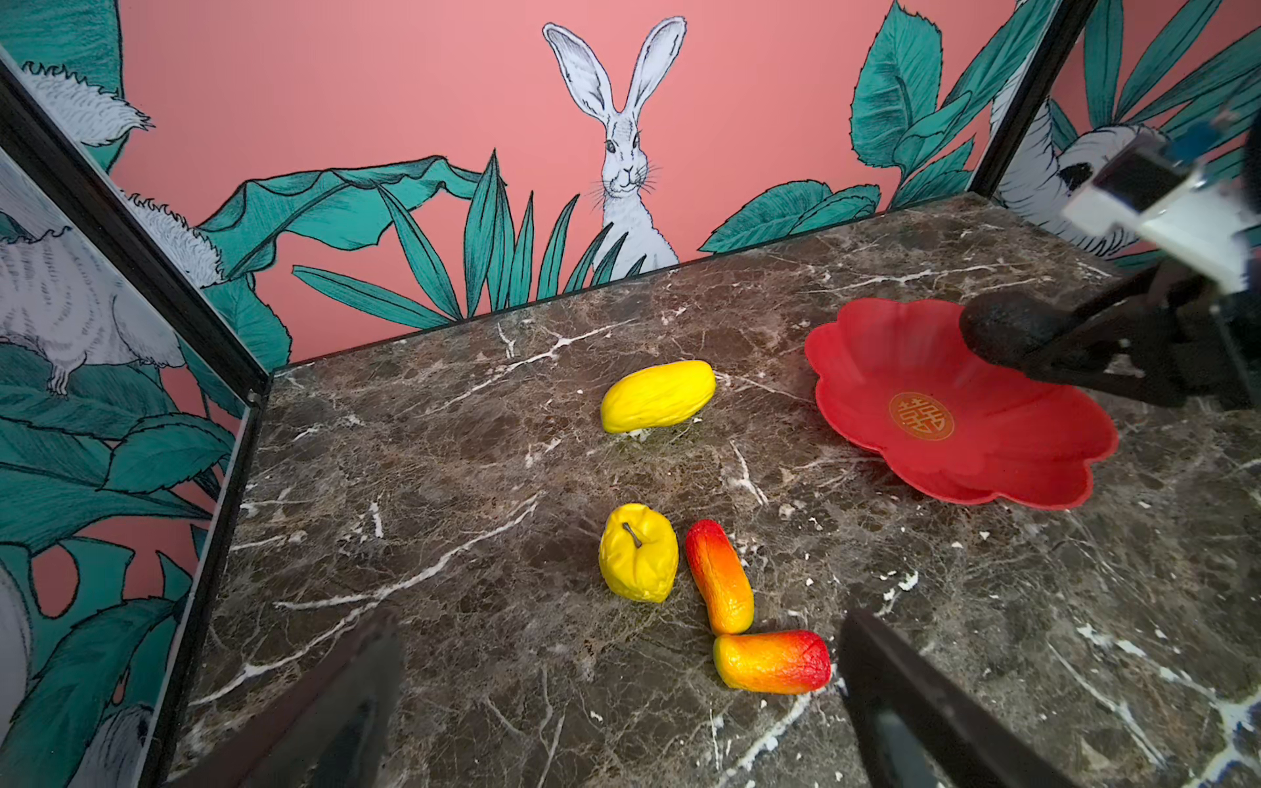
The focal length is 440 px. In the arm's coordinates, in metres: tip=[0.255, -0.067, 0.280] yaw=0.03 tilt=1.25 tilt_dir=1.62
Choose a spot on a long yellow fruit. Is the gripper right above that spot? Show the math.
Long yellow fruit: pixel (659, 395)
Going straight down, the gripper lands at: (643, 783)
Gap right in the image ≈ 0.030 m
Gap up in the image ≈ 0.272 m
Image right, in the arm's axes = (cos(yaw), sin(yaw)) = (cos(0.03), sin(0.03)) = (1.000, 0.030)
Image up, in the arm's axes = (-sin(yaw), cos(yaw)) = (-0.030, 1.000)
Move = gap right · image right + gap up · image up = 0.030 · (1.000, 0.030) + 0.272 · (-0.030, 1.000) = (0.022, 0.273) m
Target = tip + move = (0.255, -0.067) + (0.022, 0.273) = (0.277, 0.206) m
Distance to move = √(0.022² + 0.273²) = 0.274 m
Lined up (within 0.02 m)? 0.274 ≥ 0.02, so no
